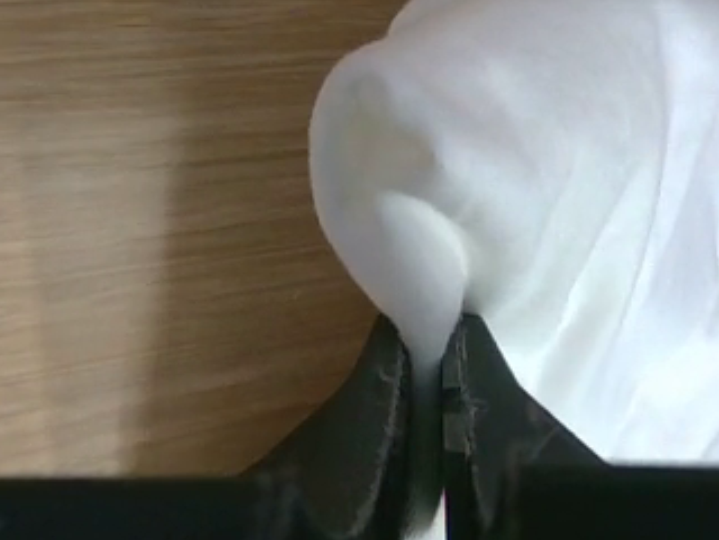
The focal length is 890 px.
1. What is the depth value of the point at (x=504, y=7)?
15.9 cm.
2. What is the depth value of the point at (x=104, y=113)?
17.5 cm.
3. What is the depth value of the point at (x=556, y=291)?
17.6 cm.
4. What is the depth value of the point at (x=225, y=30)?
17.5 cm.
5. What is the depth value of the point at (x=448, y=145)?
14.0 cm.
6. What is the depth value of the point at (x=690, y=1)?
18.4 cm.
